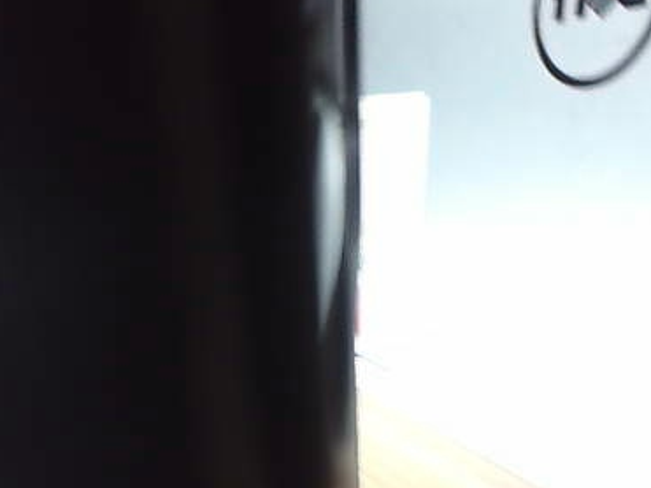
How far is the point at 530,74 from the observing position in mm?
190

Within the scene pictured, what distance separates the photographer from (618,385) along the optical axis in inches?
6.50

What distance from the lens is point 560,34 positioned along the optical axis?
0.181 m

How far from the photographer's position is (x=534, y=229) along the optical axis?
189 millimetres

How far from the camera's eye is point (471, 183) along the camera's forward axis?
0.694ft

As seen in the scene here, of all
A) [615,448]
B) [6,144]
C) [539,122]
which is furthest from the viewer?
[539,122]

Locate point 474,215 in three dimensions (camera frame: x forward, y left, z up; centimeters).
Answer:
(21.0, -4.0, 0.8)

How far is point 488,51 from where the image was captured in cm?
20.5

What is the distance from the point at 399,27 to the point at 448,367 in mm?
105

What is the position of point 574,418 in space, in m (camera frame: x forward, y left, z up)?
(0.177, -0.056, -0.039)

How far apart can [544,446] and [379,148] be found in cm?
11.0

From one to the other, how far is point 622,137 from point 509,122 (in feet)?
0.123

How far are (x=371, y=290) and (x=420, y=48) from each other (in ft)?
0.257

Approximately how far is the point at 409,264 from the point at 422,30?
6.9 centimetres

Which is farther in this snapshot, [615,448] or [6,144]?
[615,448]

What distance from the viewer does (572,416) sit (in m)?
0.177

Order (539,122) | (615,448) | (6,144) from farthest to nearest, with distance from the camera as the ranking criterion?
(539,122), (615,448), (6,144)

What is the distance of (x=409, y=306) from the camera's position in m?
0.238

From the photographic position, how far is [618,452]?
0.165 m

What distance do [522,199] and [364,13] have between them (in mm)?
103

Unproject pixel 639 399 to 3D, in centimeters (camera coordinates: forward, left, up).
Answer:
(16.0, -6.5, -3.2)
